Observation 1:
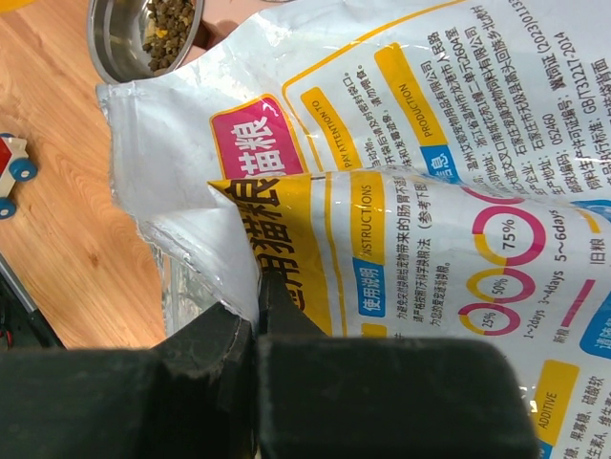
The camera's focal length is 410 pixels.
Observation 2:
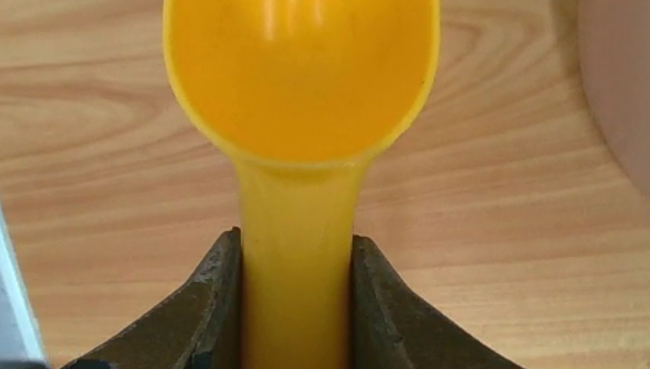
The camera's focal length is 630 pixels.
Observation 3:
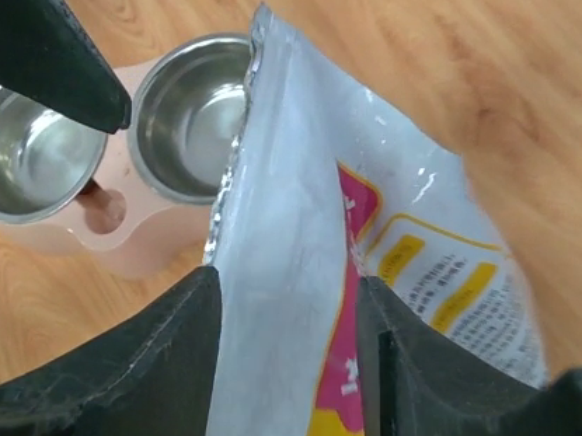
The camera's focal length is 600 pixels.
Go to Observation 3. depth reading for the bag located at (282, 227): 168 mm
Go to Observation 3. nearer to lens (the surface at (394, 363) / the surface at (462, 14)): the surface at (394, 363)
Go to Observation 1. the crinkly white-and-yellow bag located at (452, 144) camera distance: 139 mm
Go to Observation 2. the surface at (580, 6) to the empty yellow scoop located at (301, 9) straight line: 99 mm
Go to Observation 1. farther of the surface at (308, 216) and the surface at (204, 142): the surface at (204, 142)
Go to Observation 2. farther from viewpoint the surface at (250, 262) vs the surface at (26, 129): the surface at (26, 129)
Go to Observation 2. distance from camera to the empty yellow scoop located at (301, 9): 123 mm
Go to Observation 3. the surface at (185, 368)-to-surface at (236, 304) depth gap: 52 mm
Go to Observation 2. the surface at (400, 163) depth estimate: 210 mm
